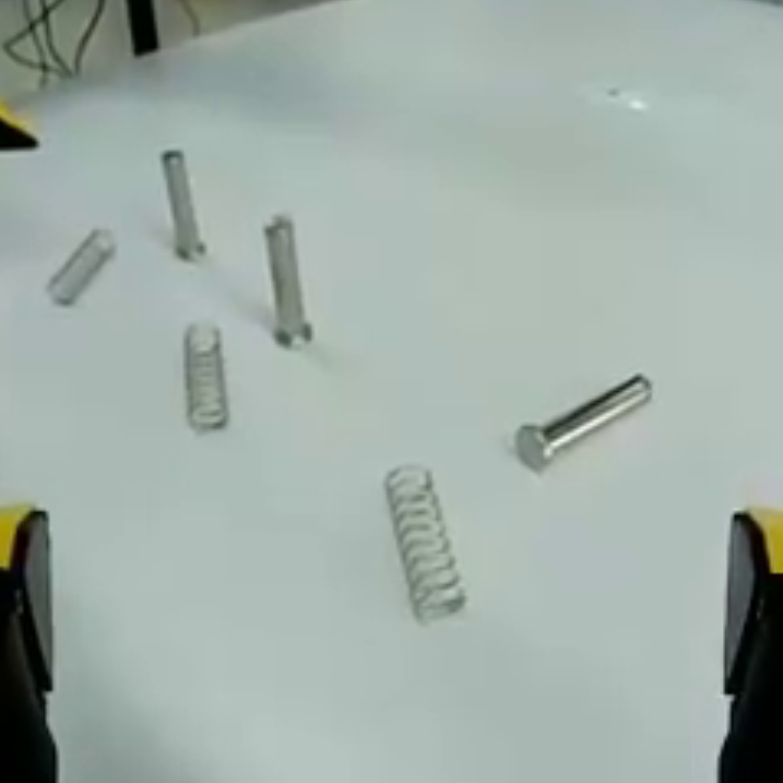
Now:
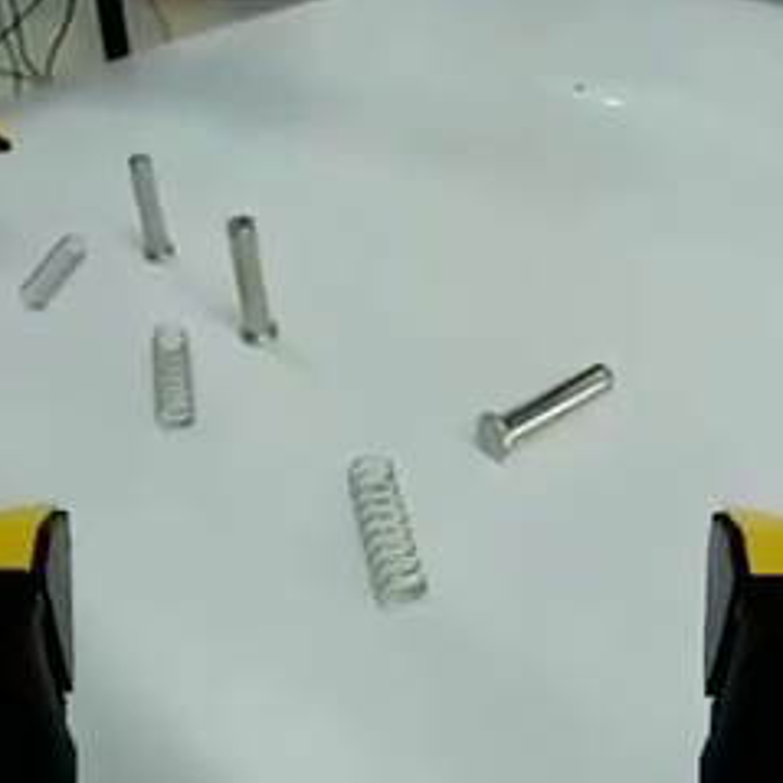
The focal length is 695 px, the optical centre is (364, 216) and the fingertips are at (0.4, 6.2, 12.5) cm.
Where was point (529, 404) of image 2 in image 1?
[568, 415]
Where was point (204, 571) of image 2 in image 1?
[235, 579]
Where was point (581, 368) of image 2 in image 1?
[621, 380]
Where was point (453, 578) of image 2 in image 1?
[490, 591]
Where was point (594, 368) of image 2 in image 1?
[634, 380]
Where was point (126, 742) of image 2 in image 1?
[132, 745]
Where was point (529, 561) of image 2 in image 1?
[565, 574]
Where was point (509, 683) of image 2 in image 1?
[542, 696]
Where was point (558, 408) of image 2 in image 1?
[597, 420]
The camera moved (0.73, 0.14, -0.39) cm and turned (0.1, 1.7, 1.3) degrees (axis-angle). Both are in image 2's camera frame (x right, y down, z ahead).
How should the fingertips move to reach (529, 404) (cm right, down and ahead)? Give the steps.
Match in image 1: (568, 415)
Lens distortion: too large to triangulate
Depth by eye ~ 25.1 cm
Right of the camera ~ 6.2 cm
Down from the camera ~ 7.1 cm
Offset = (right, down, depth) - fingertips = (6.2, 7.1, 25.1) - (0.4, 6.2, 12.5) = (5.8, 0.9, 12.6) cm
Would closing now pinch that exact spot? no
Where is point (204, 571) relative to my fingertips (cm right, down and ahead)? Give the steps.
Match in image 1: (235, 579)
Lens distortion: too large to triangulate
Depth by eye ~ 19.8 cm
Right of the camera ~ -5.1 cm
Down from the camera ~ 11.4 cm
Offset = (right, down, depth) - fingertips = (-5.1, 11.4, 19.8) - (0.4, 6.2, 12.5) = (-5.5, 5.2, 7.3) cm
Would closing now pinch that exact spot? no
